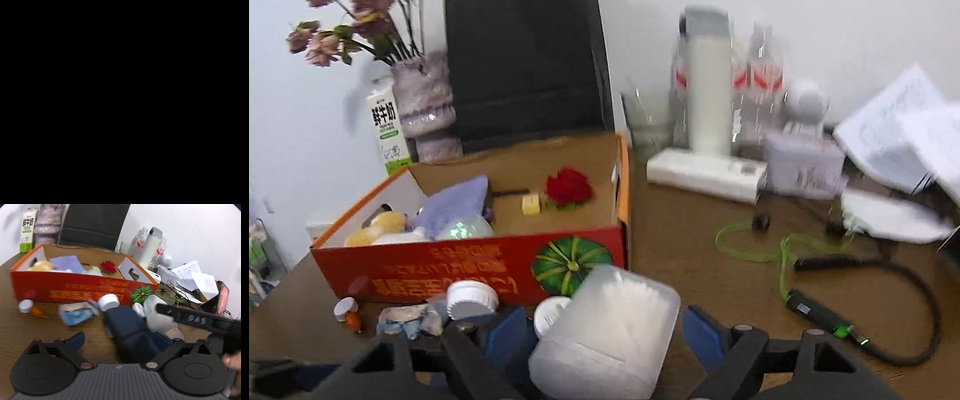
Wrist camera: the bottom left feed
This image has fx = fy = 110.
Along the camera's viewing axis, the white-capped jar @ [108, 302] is 21.1 cm out.
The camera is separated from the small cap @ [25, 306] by 15.6 cm.
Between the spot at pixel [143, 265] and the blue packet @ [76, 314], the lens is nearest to the blue packet @ [76, 314].
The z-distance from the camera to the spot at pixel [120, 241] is 53.9 cm.
